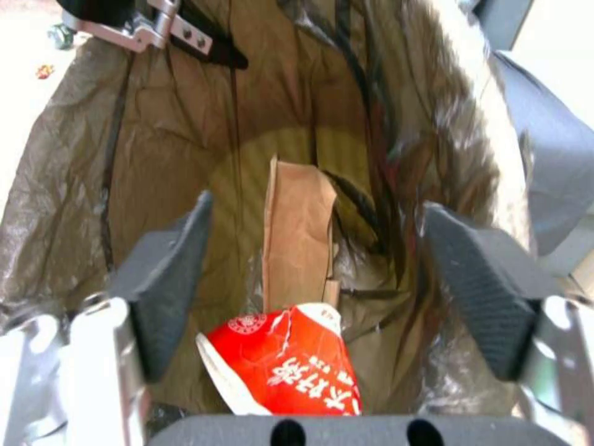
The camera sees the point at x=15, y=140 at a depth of 807 millimetres.
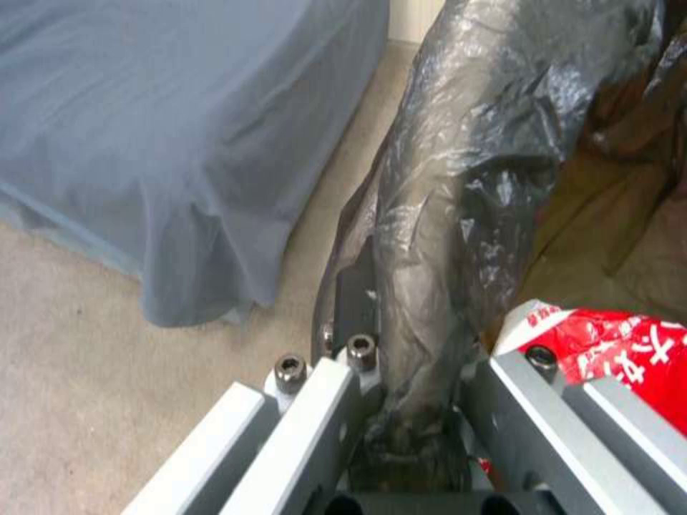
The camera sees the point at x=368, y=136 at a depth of 809 millimetres.
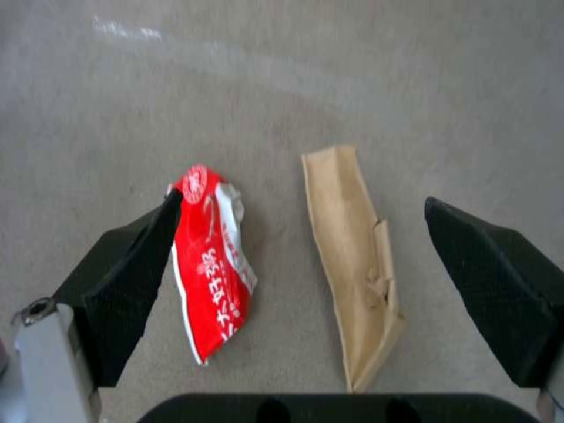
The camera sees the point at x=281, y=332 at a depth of 323 millimetres.
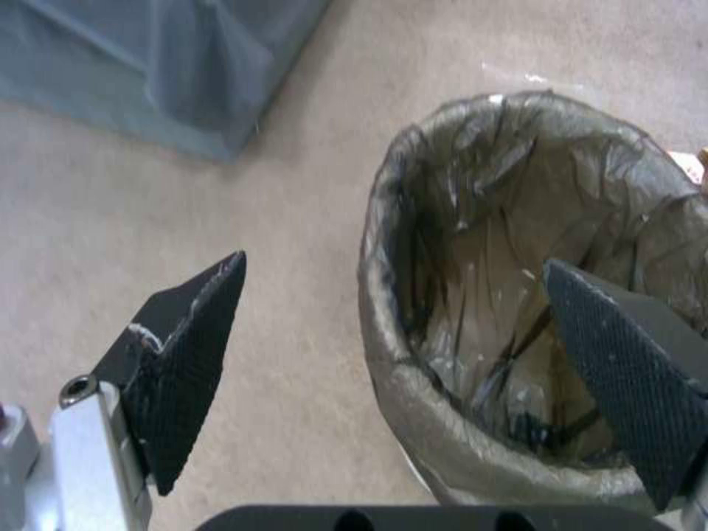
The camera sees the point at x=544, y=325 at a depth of 429 millimetres.
